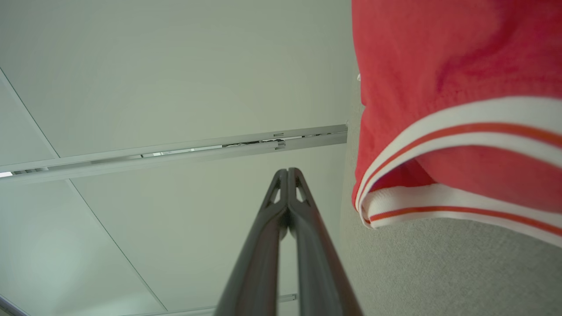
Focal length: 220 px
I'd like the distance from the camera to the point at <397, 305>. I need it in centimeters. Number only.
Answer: 27.1
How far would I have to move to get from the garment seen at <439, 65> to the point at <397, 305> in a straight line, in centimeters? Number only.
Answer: 30.3
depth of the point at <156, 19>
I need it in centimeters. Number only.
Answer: 54.7
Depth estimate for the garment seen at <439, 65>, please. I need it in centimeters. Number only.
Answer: 9.3
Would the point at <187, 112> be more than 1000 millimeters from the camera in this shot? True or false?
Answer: False.
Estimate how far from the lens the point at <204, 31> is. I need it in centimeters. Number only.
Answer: 57.2
